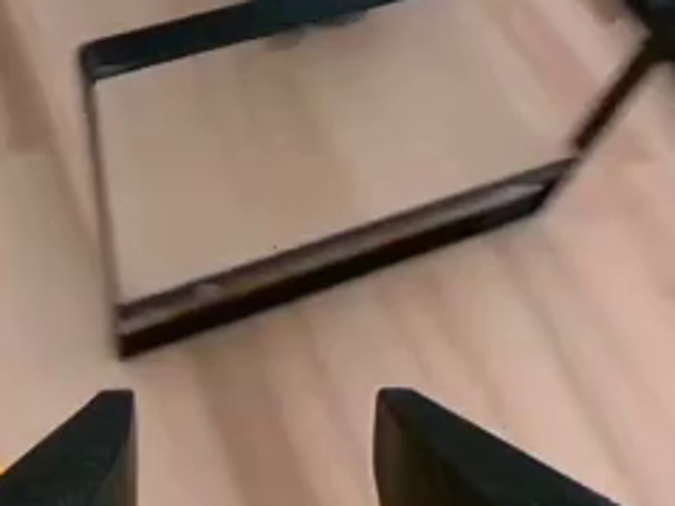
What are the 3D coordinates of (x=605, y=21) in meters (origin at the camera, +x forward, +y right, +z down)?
(0.499, 0.134, -0.118)

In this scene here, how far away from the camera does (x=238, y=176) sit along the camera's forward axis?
0.364 metres

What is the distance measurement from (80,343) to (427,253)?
156mm

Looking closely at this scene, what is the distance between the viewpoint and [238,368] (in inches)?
14.75

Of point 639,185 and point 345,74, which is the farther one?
point 639,185

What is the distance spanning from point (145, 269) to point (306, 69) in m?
0.117

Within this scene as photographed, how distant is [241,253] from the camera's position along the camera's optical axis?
34.8cm

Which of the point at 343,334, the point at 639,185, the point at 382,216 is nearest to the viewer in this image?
the point at 382,216

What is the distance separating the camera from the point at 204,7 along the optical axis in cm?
40.5

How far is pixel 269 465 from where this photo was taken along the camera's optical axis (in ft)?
1.177

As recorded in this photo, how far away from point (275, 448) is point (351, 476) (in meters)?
0.031

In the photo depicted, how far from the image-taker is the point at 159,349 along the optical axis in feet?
1.224

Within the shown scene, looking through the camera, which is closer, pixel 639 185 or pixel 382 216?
pixel 382 216

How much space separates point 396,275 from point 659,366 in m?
0.114

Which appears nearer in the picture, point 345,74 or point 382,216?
point 382,216

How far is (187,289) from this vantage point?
0.340 m

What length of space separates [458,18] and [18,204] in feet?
0.694

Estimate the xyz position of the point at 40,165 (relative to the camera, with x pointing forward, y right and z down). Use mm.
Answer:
(404, -135, -40)

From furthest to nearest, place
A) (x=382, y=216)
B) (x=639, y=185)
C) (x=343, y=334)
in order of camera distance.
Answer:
(x=639, y=185), (x=343, y=334), (x=382, y=216)

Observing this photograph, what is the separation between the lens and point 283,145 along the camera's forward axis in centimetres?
37.4

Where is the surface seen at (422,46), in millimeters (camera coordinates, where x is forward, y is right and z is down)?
(409, 35, -89)

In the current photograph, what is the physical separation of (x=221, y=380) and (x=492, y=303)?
4.79 inches

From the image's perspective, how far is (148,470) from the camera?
1.144ft
